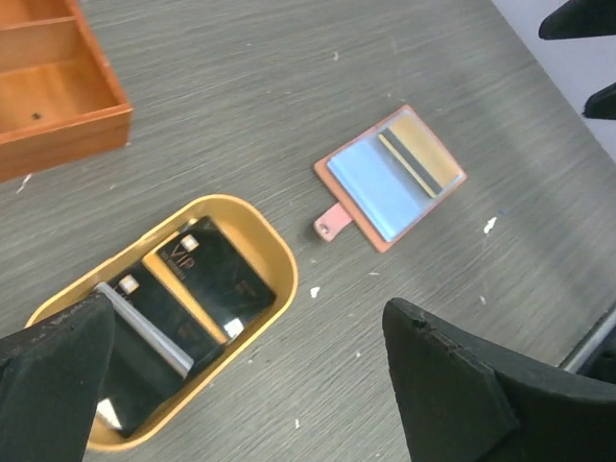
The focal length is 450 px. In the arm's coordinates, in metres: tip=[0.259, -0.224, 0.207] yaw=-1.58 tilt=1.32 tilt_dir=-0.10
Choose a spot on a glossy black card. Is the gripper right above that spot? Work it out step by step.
Glossy black card: at (231, 292)
Where the gripper would land: (164, 382)
Gap right in the image ≈ 0.043 m
Gap up in the image ≈ 0.068 m
Image right, in the arm's axes = (cos(yaw), sin(yaw)) = (cos(-1.58), sin(-1.58)) = (-0.009, -1.000)
Image up, in the arm's axes = (-sin(yaw), cos(yaw)) = (1.000, -0.009)
Move = gap right × image right + gap up × image up = 0.043 × (-0.009, -1.000) + 0.068 × (1.000, -0.009) = (0.068, -0.044) m
Target = tip + move = (0.259, -0.224) + (0.068, -0.044) = (0.327, -0.268) m
Distance to move = √(0.068² + (-0.044)²) = 0.081 m
Lined up (within 0.02 m)? 0.081 ≥ 0.02, so no
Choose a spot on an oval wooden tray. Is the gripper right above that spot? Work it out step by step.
Oval wooden tray: at (246, 228)
Where the gripper would land: (164, 382)
Gap right in the image ≈ 0.051 m
Gap up in the image ≈ 0.116 m
Image right, in the arm's axes = (cos(yaw), sin(yaw)) = (cos(-1.58), sin(-1.58)) = (-0.009, -1.000)
Image up, in the arm's axes = (-sin(yaw), cos(yaw)) = (1.000, -0.009)
Move = gap right × image right + gap up × image up = 0.051 × (-0.009, -1.000) + 0.116 × (1.000, -0.009) = (0.116, -0.052) m
Target = tip + move = (0.259, -0.224) + (0.116, -0.052) = (0.375, -0.276) m
Distance to move = √(0.116² + (-0.052)²) = 0.127 m
Lined up (within 0.02 m)? 0.127 ≥ 0.02, so no
